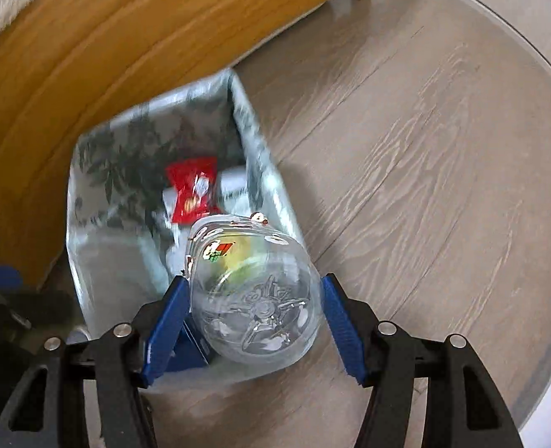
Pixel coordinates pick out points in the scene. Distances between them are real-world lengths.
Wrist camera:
The spot at (362, 134) and the spot at (401, 320) sit about 29.9 cm from each other.
The image puts the spot at (100, 60) at a depth of 20.1 cm.
In the comparison between the spot at (404, 69) and the spot at (296, 229), the closer to the camera is the spot at (296, 229).
The spot at (100, 60) lies at a distance from the spot at (325, 166) of about 35.0 cm.
Seen from the camera, the spot at (401, 320) lies at a depth of 33.1 cm.
In camera coordinates, the spot at (362, 134) has a depth of 39.3 cm.
